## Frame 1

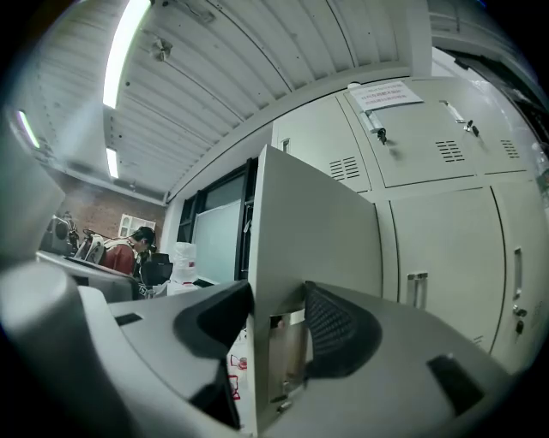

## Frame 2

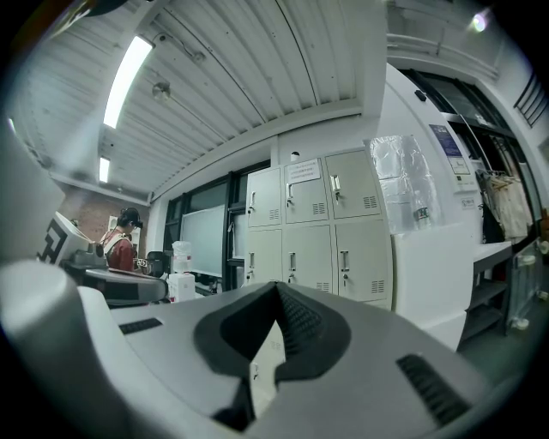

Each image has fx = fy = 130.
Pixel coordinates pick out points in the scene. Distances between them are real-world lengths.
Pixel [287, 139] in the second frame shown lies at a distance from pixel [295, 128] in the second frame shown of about 0.20 metres.
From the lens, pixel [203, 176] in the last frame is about 2.31 metres away.
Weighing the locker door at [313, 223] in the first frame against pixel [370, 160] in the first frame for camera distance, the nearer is the locker door at [313, 223] in the first frame.
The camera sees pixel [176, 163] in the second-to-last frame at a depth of 2.18 metres.
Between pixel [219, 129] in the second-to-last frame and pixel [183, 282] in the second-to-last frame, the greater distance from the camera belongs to pixel [219, 129] in the second-to-last frame.
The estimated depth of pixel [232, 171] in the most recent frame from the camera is 2.20 metres.
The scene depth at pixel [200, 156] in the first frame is 2.07 metres.
